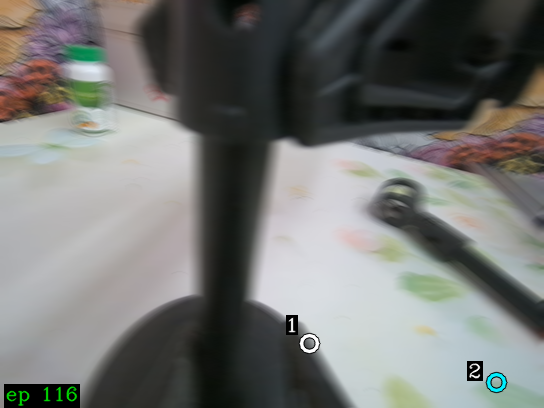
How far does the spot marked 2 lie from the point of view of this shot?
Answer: In this image, the depth of the spot marked 2 is roughly 168 millimetres.
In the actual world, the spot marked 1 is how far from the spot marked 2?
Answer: Measured point to point, the spot marked 1 and the spot marked 2 are 157 millimetres apart.
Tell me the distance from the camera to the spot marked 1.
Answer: The distance between the lens and the spot marked 1 is 84 millimetres.
